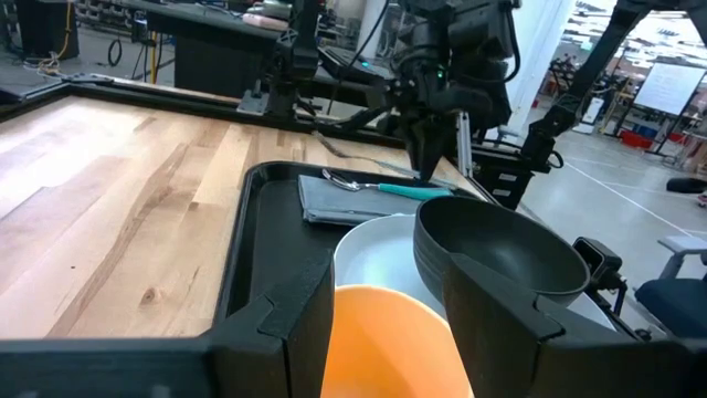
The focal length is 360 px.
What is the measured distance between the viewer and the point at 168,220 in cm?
37.8

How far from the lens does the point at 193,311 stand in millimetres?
276

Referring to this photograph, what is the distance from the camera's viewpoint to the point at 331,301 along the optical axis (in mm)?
95

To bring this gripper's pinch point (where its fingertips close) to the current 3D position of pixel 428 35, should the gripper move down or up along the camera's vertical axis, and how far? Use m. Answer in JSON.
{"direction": "up", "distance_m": 0.224}

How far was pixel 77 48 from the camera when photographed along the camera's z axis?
11.781 feet

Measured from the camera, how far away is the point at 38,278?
10.87 inches

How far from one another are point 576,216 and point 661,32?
2.910 m

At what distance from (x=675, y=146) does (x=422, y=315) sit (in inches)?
232.47

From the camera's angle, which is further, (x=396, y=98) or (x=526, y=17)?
(x=526, y=17)

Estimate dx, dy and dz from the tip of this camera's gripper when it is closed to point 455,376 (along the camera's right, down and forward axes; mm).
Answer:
(40, 69, 71)

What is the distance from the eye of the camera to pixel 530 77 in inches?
139.84

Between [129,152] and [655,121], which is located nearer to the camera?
[129,152]

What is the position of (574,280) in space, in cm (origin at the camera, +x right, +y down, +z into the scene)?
(18.3, 6.5, 29.8)

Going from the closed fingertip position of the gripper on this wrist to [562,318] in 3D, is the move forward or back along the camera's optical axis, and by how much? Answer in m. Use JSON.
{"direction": "back", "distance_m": 0.045}

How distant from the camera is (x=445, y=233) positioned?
380 millimetres

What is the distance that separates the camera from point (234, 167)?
1.731 ft

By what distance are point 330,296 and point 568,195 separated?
3.817 metres

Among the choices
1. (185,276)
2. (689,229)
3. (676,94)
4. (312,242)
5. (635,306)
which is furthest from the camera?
(676,94)

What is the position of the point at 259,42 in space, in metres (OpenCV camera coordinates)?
(-0.268, -0.440, 0.980)

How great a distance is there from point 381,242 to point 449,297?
30.3cm

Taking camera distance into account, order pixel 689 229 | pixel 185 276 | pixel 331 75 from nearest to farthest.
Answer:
pixel 185 276 < pixel 331 75 < pixel 689 229

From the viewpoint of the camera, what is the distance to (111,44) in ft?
12.715

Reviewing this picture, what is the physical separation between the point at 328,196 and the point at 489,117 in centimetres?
22.3

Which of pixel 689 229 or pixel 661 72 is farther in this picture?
pixel 661 72

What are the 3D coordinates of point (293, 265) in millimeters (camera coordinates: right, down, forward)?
(-63, 64, 360)

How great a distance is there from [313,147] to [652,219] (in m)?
3.841

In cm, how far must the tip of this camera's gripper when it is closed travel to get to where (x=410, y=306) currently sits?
10.5
